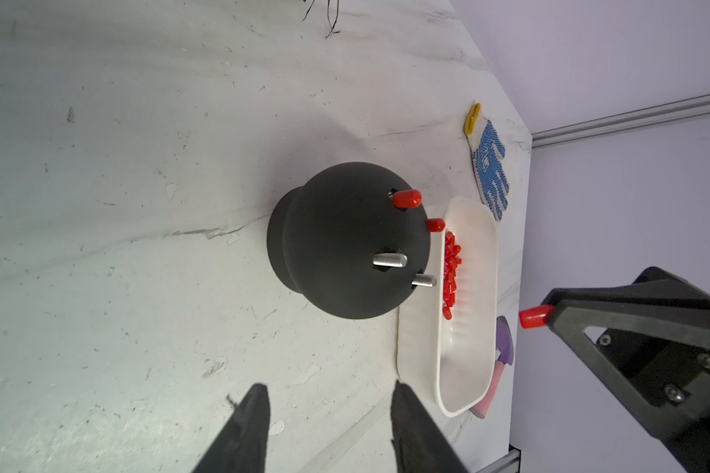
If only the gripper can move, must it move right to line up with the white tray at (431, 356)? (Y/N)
Y
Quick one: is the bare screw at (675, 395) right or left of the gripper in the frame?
Right
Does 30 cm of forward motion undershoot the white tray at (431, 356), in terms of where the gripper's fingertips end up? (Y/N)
N
